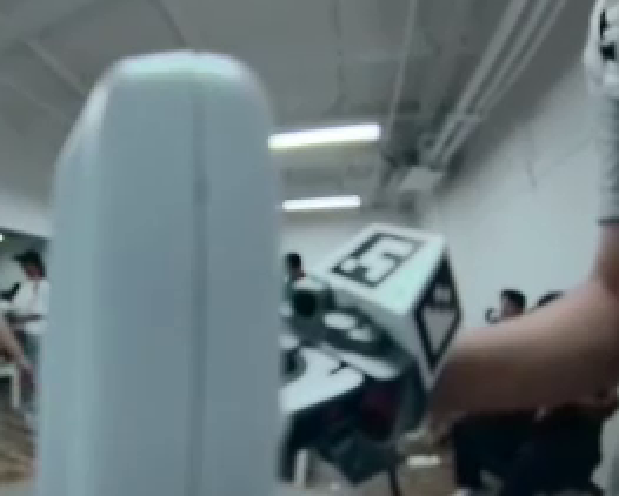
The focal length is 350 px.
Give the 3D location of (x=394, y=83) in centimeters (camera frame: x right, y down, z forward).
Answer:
(107.9, -189.9, 437.2)

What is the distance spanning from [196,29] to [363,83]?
203.5cm

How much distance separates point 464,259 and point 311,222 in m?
2.948

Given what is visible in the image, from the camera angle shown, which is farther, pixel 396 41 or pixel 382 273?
pixel 396 41

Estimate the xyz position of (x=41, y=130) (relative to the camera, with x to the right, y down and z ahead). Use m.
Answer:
(-3.551, -1.835, 3.932)

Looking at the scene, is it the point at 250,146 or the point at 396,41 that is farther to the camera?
the point at 396,41

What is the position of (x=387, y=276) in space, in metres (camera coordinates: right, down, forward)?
(0.046, 0.016, 0.225)

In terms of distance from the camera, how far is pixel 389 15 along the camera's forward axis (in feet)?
10.816

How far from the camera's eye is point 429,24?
3.340 metres

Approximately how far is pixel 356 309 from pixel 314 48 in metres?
4.006

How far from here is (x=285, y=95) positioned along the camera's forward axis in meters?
4.408

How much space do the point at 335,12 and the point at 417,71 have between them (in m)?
1.237

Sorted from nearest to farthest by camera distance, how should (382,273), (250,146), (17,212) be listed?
(250,146) → (382,273) → (17,212)

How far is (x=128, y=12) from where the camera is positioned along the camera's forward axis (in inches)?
107.57

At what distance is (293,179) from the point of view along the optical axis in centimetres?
658.8

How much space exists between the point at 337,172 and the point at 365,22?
3.178m

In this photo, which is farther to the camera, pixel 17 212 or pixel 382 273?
pixel 17 212

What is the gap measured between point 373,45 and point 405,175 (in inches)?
80.11

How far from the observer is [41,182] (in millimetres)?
4076

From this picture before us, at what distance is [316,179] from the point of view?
664.2 centimetres

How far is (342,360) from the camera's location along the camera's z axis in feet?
0.681

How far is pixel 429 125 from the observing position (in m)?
4.694

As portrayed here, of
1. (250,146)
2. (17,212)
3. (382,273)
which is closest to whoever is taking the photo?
(250,146)
